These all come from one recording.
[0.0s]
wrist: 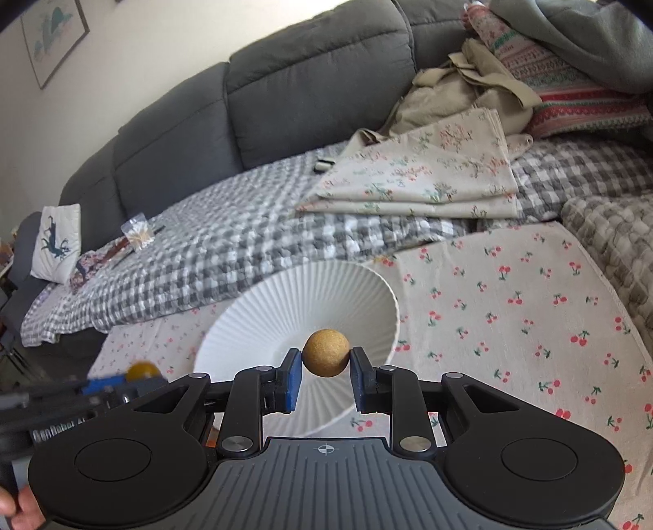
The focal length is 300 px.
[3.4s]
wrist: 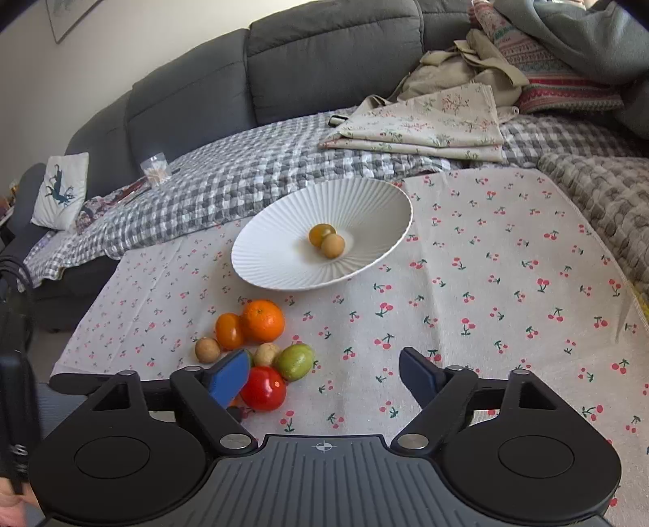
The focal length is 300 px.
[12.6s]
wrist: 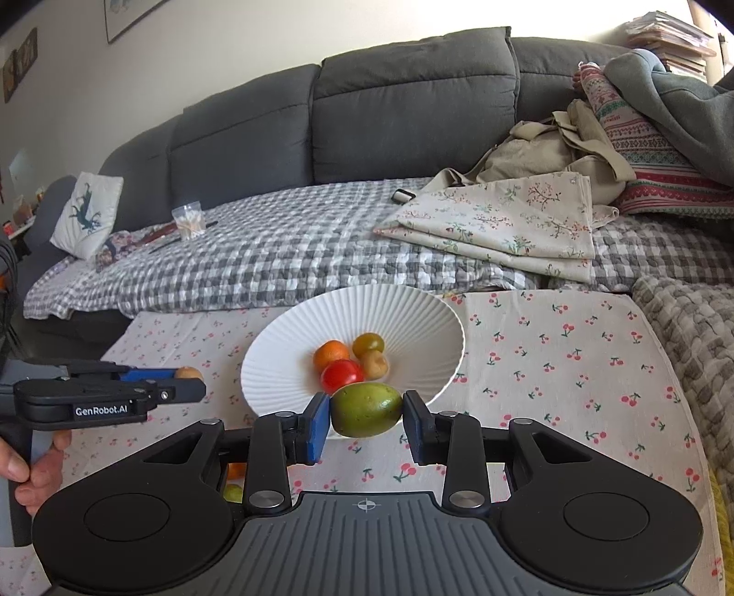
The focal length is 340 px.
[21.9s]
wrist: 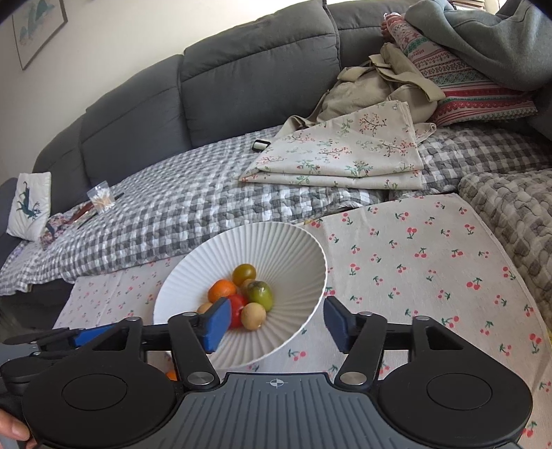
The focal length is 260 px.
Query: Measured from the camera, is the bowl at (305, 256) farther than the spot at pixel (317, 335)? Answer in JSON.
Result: {"answer": true}
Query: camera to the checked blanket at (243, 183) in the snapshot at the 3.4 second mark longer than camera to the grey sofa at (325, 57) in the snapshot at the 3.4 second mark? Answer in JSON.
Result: {"answer": false}
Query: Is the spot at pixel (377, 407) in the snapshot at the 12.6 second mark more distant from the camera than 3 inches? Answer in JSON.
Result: {"answer": true}
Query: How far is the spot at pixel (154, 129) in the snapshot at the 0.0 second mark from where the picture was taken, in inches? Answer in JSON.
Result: {"answer_in": 34.6}
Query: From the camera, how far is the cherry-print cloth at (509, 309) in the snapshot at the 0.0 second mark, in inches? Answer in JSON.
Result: {"answer_in": 9.5}
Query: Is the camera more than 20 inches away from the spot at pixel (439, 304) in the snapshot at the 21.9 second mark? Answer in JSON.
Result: {"answer": false}
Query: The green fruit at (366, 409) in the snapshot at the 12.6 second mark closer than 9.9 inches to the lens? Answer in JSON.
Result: {"answer": true}
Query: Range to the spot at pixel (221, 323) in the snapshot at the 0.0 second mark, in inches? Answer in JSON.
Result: {"answer_in": 13.4}
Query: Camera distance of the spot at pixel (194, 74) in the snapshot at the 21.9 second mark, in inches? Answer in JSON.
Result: {"answer_in": 32.4}
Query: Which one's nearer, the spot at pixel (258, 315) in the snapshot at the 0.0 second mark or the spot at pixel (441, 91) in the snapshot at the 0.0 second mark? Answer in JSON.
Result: {"answer": "spot at pixel (258, 315) in the snapshot at the 0.0 second mark"}
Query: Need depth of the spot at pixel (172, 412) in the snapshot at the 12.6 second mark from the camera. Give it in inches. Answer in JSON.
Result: {"answer_in": 13.4}
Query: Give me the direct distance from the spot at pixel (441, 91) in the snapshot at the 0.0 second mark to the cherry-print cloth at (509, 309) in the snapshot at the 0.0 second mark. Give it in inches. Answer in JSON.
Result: {"answer_in": 18.8}
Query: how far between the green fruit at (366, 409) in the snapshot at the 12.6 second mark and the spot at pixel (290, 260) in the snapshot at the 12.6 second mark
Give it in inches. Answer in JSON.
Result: {"answer_in": 15.7}
